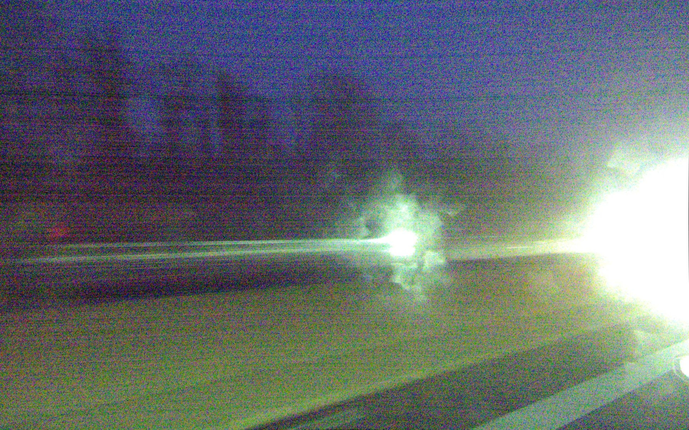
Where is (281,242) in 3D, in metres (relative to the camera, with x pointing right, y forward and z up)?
(-6.57, 35.37, -2.35)

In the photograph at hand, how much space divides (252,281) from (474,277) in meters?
2.49

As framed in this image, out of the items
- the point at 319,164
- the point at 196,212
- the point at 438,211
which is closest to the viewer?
the point at 196,212

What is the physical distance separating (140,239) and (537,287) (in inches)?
1194

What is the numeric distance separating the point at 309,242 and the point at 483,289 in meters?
34.3

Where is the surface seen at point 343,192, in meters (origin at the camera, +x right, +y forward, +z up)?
(-0.62, 57.17, 3.97)

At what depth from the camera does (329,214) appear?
155 feet

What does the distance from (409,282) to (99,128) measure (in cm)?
5089

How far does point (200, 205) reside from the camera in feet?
131

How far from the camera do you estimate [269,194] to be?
4172 cm

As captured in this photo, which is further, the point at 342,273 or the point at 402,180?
the point at 402,180

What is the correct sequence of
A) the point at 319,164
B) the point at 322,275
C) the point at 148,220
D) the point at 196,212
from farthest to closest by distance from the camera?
the point at 319,164
the point at 196,212
the point at 148,220
the point at 322,275

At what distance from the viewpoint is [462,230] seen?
199ft

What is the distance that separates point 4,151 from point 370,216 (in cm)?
3881

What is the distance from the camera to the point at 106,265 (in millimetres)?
15044

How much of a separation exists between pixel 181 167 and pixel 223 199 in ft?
19.7

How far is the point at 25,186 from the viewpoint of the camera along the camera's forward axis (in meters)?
40.8

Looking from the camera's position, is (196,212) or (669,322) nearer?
(669,322)

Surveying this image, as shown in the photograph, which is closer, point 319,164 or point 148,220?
point 148,220

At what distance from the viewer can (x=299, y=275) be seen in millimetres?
3798

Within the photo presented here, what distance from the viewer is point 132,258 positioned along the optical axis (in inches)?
716

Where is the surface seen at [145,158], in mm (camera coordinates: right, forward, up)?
(-23513, 41270, 6579)

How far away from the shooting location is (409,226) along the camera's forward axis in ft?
174
